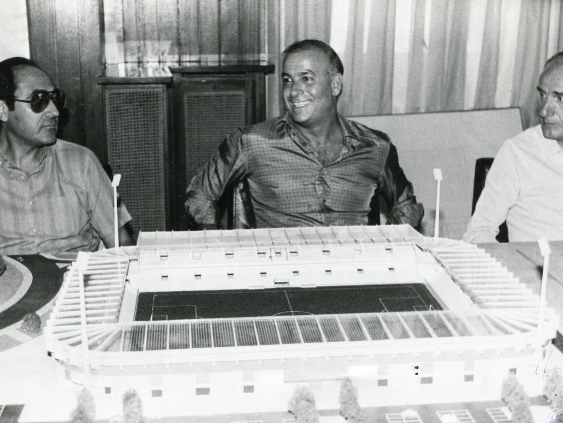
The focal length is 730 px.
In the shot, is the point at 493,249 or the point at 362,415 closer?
the point at 362,415

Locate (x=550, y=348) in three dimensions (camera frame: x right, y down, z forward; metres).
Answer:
(0.61, 0.31, 1.66)

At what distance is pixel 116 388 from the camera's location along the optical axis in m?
1.42

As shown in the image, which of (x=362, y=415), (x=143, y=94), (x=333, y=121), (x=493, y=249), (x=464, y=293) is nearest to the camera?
(x=362, y=415)

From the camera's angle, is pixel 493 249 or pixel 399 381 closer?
pixel 399 381

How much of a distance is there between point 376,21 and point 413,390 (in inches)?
127

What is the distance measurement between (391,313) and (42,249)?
1.58 metres

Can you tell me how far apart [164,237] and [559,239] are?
60.6 inches

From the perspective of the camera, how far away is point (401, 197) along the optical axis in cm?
299

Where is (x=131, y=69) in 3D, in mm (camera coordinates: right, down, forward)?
(-852, -807, 4173)

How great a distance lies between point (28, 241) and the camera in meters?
2.75

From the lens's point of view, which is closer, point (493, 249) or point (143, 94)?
point (493, 249)

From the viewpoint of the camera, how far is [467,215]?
4471mm

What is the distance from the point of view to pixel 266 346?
4.72ft

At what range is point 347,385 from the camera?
140 cm

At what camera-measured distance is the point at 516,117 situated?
451cm

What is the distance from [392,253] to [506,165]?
42.2 inches

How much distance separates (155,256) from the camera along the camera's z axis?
2.04 meters

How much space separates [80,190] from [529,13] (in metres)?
3.02

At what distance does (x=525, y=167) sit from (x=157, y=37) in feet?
7.37

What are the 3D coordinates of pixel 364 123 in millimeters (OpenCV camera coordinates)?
(478, -511, 4245)

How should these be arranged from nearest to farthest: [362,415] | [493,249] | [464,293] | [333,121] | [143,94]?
[362,415]
[464,293]
[493,249]
[333,121]
[143,94]

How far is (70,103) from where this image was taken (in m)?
4.06
